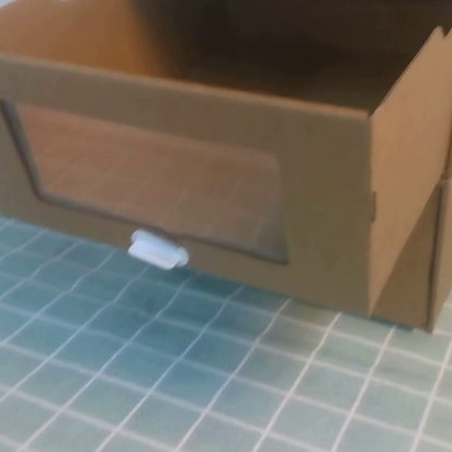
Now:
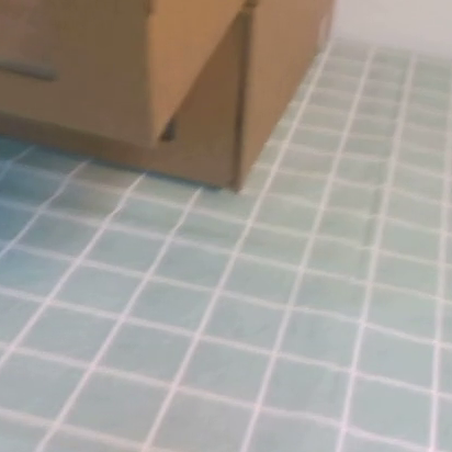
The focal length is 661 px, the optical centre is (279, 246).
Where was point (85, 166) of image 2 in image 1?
[289, 303]
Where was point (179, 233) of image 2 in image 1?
[377, 372]
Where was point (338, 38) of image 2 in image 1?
out of view
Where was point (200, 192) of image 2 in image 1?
[394, 331]
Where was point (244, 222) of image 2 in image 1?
[438, 364]
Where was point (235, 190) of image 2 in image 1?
[427, 331]
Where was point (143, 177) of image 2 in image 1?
[340, 315]
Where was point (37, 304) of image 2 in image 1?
[258, 435]
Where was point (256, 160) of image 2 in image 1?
[446, 299]
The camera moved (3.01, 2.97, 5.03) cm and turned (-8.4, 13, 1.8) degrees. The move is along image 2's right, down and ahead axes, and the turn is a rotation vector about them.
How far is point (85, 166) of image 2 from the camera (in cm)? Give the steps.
In image 1: (289, 303)
Lens distortion: small
Corrected for the turn = (289, 303) rotated by (8.4, -13, -1.8) degrees = (137, 208)
Disparity in x = 137 − 85 = 52 px
Pixels from centre = 137 − 279 = -142 px
Depth = (focal length × move right − pixels from centre × move ahead) ÷ disparity = (661 × 3.01 − (-142) × 5.03) ÷ 52 = (1989.61 − (-714.26)) ÷ 52 = 2703.87 ÷ 52 = 52.0 cm
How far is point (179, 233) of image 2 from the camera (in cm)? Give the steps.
In image 1: (377, 372)
Lens distortion: small
Corrected for the turn = (377, 372) rotated by (8.4, -13, -1.8) degrees = (228, 272)
Disparity in x = 228 − 179 = 49 px
Pixels from centre = 228 − 279 = -51 px
Depth = (focal length × move right − pixels from centre × move ahead) ÷ disparity = (661 × 3.01 − (-51) × 5.03) ÷ 49 = (1989.61 − (-256.53)) ÷ 49 = 2246.14 ÷ 49 = 45.8 cm
